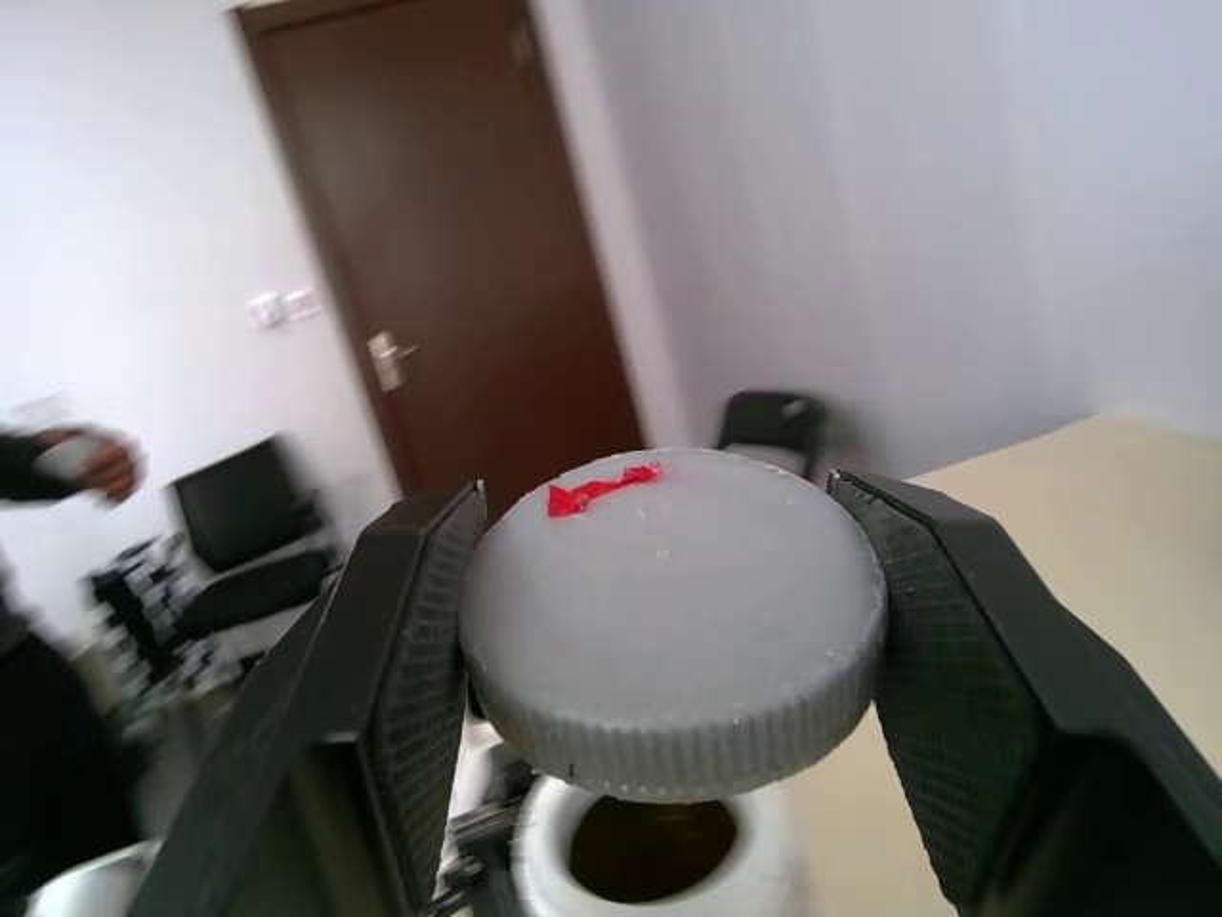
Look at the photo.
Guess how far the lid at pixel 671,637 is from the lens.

7.8 centimetres.

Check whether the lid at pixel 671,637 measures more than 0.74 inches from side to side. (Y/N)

Y.

